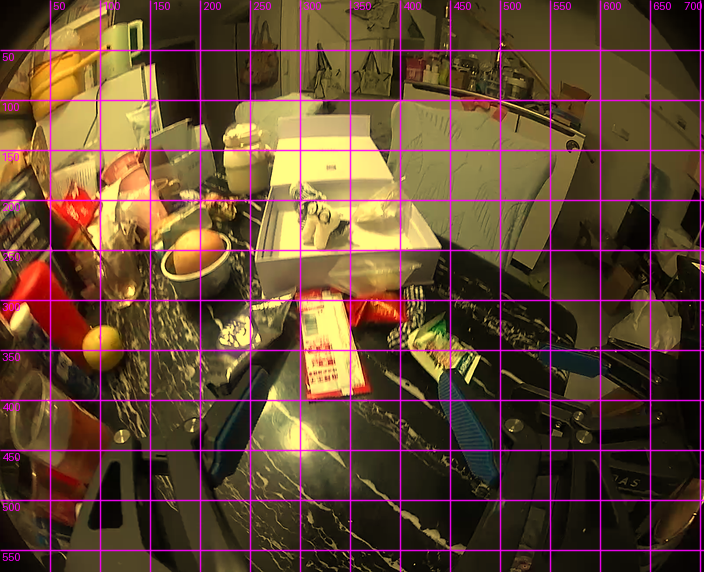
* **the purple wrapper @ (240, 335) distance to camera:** 9.4 in
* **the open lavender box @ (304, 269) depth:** 11.9 in
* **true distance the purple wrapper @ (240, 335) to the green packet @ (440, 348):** 7.7 in
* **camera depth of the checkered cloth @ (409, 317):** 10.9 in
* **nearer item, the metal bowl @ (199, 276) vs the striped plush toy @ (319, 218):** the metal bowl
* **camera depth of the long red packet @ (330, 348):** 10.5 in
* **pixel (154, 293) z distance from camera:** 12.8 in
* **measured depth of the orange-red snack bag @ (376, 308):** 11.1 in
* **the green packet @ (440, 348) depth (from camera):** 10.1 in
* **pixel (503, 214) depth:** 21.6 in
